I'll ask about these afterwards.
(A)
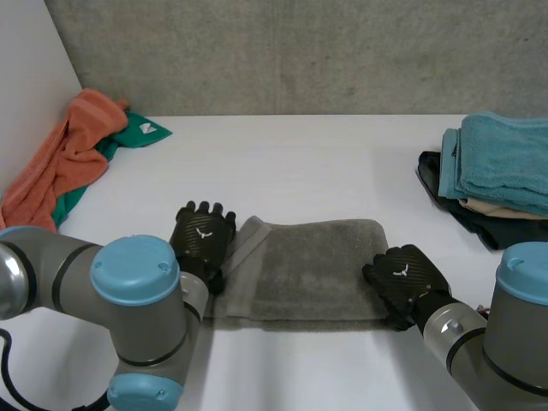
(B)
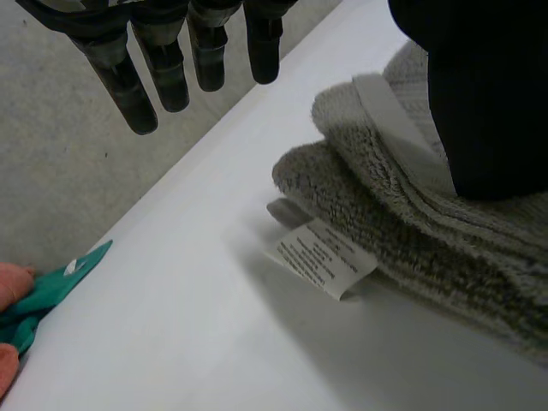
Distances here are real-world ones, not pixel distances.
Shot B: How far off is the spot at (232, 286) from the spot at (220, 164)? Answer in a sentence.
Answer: The distance of the spot at (220, 164) from the spot at (232, 286) is about 0.247 m.
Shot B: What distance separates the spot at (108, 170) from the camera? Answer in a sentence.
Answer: Measured from the camera, the spot at (108, 170) is 0.624 m away.
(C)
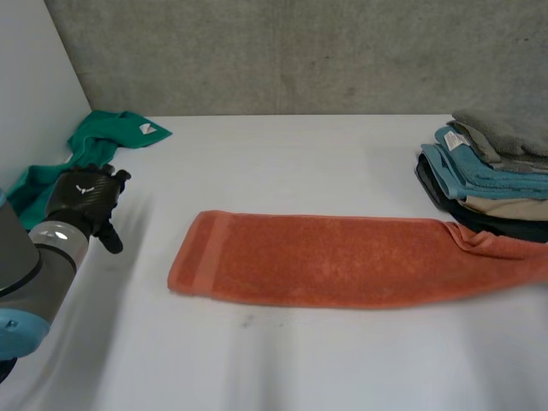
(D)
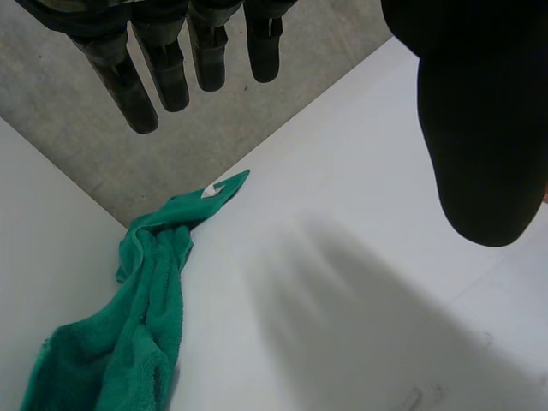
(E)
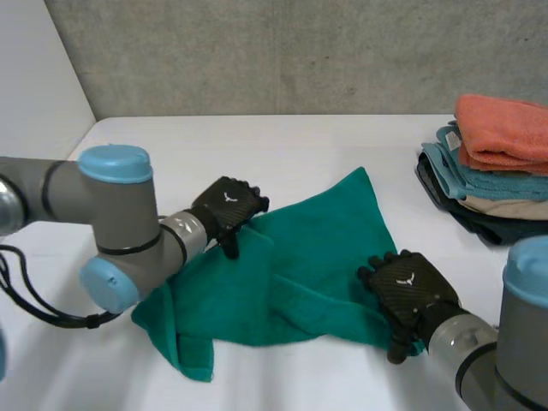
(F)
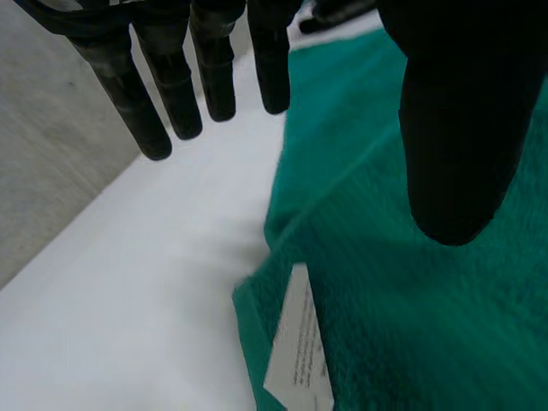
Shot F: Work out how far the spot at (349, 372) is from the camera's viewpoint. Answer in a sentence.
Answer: Measured from the camera, the spot at (349, 372) is 0.115 m away.
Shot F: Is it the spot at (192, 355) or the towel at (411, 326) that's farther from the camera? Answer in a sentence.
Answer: Between the spot at (192, 355) and the towel at (411, 326), the one lying at greater depth is the spot at (192, 355).
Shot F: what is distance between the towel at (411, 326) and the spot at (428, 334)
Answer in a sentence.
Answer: The distance from the towel at (411, 326) to the spot at (428, 334) is 0.006 m.
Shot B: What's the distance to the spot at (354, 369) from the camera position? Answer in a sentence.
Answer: From the lens, the spot at (354, 369) is about 0.123 m away.
